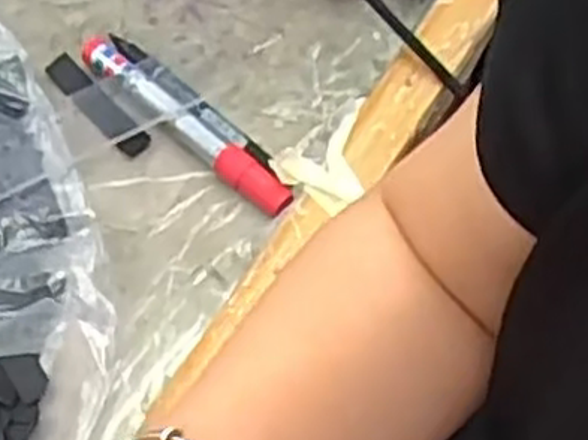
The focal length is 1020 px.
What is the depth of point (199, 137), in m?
0.49
